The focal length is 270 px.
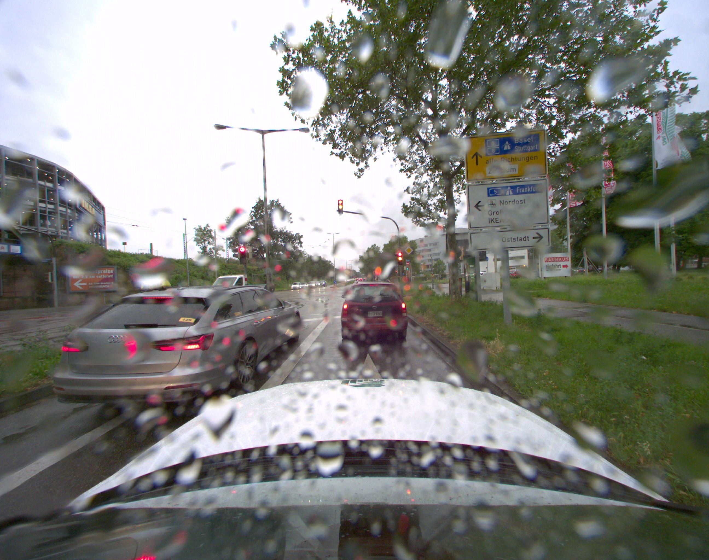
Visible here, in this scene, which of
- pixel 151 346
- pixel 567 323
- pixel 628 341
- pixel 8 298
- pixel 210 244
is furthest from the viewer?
pixel 210 244

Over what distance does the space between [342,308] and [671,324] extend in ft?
26.9

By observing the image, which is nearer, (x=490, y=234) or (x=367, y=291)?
(x=367, y=291)

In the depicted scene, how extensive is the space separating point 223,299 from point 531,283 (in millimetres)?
20891

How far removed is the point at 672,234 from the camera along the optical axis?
8439mm

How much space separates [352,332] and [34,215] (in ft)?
285

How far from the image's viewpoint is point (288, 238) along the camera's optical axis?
65812mm

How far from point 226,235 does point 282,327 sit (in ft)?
219

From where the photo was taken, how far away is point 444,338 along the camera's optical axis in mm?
6221

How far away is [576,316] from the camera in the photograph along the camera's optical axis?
7505 millimetres

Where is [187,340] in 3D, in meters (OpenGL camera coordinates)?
(-1.93, -0.68, -2.98)

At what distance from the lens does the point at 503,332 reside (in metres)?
6.31

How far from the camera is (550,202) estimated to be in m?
6.48

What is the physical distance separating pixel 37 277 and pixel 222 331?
129 feet

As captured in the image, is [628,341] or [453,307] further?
[453,307]

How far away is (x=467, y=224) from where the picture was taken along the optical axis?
6.84 meters

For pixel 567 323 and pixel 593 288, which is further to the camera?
pixel 593 288

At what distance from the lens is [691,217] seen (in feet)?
25.3

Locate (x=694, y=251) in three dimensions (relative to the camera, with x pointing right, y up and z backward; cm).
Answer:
(1012, 80, -802)

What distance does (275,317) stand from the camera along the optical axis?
5.27 meters

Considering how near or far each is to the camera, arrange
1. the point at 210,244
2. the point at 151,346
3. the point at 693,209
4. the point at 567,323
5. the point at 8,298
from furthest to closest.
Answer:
1. the point at 210,244
2. the point at 8,298
3. the point at 693,209
4. the point at 567,323
5. the point at 151,346

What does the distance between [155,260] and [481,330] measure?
156 ft

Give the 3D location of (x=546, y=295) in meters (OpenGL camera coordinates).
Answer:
(9.89, -0.87, -14.04)
